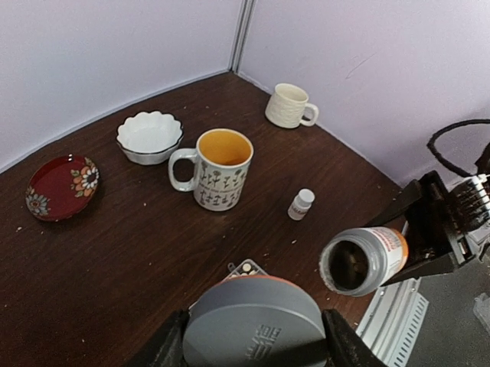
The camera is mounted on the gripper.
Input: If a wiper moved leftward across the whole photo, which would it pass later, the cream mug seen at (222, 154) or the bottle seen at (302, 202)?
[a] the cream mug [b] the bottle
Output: a
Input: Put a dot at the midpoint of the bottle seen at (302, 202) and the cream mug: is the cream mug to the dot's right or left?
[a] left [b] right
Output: a
